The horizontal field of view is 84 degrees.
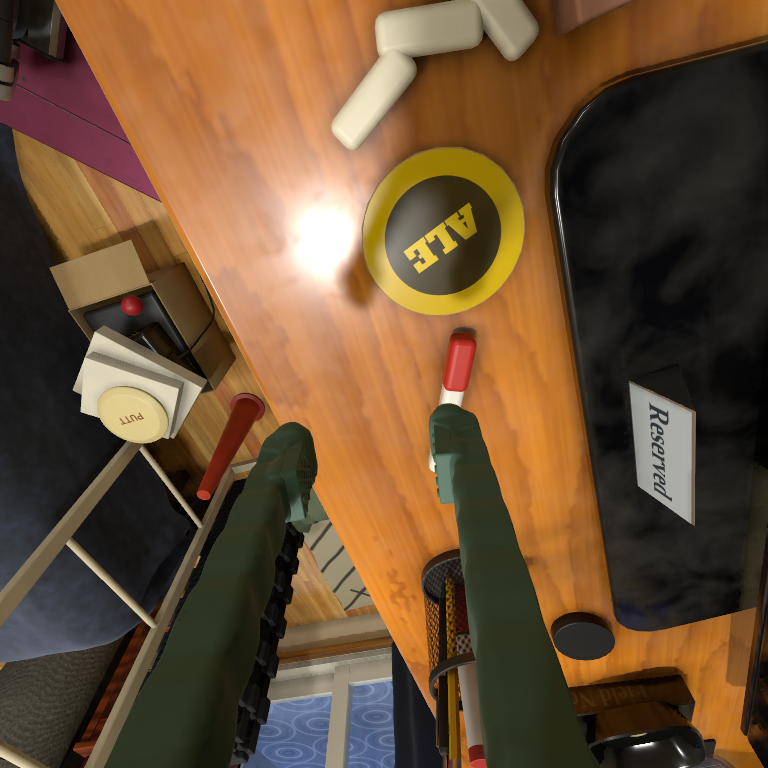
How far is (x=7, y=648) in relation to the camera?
110.8cm

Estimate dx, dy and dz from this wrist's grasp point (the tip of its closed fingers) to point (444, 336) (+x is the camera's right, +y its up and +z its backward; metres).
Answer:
(0.045, 0.056, -0.114)

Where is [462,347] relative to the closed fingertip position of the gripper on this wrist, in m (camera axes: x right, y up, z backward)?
(0.054, 0.047, -0.100)

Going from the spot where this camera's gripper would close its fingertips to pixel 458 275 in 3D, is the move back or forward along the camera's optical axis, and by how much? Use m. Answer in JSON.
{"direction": "forward", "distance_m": 0.090}

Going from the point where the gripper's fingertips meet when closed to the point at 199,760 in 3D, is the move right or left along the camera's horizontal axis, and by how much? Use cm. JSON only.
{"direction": "left", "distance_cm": 2.1}

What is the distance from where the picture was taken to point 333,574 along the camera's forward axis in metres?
1.959

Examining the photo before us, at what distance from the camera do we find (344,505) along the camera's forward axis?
1.207 feet

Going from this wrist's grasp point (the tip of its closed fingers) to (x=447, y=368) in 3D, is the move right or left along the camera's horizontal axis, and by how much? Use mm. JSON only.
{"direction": "right", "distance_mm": 47}

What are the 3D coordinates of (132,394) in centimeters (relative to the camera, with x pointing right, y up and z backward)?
(-61.0, -2.5, -103.7)

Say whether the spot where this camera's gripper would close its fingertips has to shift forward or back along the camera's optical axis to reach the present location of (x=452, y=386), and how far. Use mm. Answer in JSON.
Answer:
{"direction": "forward", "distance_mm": 114}

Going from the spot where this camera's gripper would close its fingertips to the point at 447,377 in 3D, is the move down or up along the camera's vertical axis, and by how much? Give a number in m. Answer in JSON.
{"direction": "up", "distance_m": 0.029}

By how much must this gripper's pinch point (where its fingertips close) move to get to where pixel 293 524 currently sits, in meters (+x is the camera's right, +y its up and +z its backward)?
(-0.295, -0.440, -1.242)

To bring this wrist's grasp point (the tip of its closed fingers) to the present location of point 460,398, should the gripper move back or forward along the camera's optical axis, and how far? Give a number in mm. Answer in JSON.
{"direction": "forward", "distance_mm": 122}

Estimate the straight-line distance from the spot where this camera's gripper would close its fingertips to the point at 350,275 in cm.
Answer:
13.2

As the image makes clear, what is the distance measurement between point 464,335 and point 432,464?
0.106 m

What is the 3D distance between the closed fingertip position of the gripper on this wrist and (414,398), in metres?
0.143

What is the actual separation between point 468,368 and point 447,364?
0.045ft

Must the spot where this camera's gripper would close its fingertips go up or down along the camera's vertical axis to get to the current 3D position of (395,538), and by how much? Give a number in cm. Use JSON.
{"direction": "down", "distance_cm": 11.6}

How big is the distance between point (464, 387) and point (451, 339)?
3.5 centimetres

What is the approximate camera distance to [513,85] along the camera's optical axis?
0.215 meters
